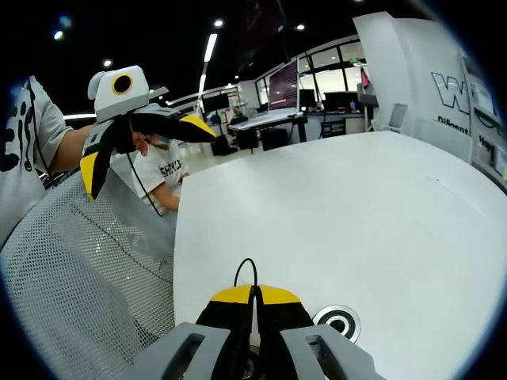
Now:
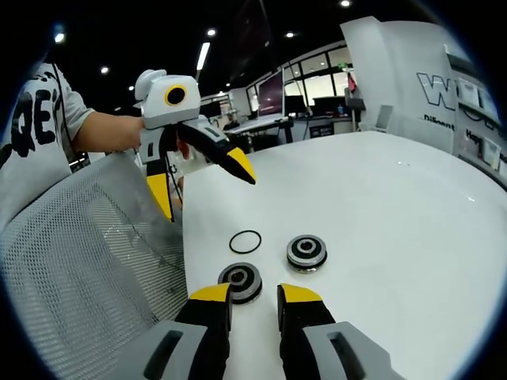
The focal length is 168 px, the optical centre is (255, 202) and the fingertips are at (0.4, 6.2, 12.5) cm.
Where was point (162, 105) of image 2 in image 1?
[110, 95]
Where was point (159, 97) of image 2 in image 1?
[107, 88]
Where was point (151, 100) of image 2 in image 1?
[100, 93]
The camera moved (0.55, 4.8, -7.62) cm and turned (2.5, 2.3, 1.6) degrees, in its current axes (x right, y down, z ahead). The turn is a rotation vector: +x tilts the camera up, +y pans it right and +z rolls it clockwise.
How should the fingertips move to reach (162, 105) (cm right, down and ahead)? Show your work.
Match in image 1: (110, 95)
Lens distortion: too large to triangulate
Estimated depth ≈ 15.4 cm
Right of the camera ≈ -11.0 cm
Down from the camera ≈ -11.5 cm
From the fingertips = (right, down, depth) − fingertips = (-11.0, -11.5, 15.4) − (0.4, 6.2, 12.5) = (-11.4, -17.7, 2.9) cm
Is that point where the fingertips would close? no
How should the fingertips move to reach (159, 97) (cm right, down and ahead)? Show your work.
Match in image 1: (107, 88)
Lens distortion: too large to triangulate
Estimated depth ≈ 14.5 cm
Right of the camera ≈ -11.2 cm
Down from the camera ≈ -12.2 cm
From the fingertips = (right, down, depth) − fingertips = (-11.2, -12.2, 14.5) − (0.4, 6.2, 12.5) = (-11.6, -18.4, 2.0) cm
Is that point where the fingertips would close? no
